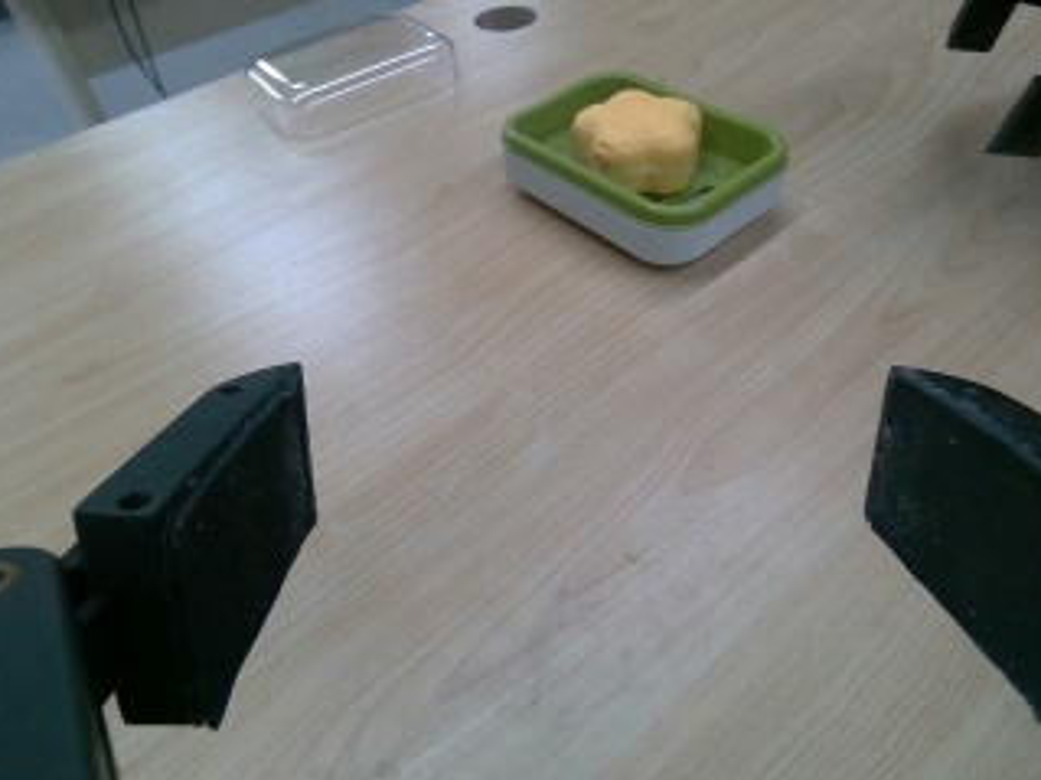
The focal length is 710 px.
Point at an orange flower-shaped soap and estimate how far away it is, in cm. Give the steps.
Location: (631, 138)
Edge pixels: (575, 141), (699, 141)
Apparent span = 699 - 575 = 124 px
True span ≈ 6.2 cm
Depth = focal length × true span / apparent span = 710 × 6.2 / 124 = 35.5 cm
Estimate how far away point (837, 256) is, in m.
0.340
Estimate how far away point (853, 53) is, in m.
0.476
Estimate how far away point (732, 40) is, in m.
0.506
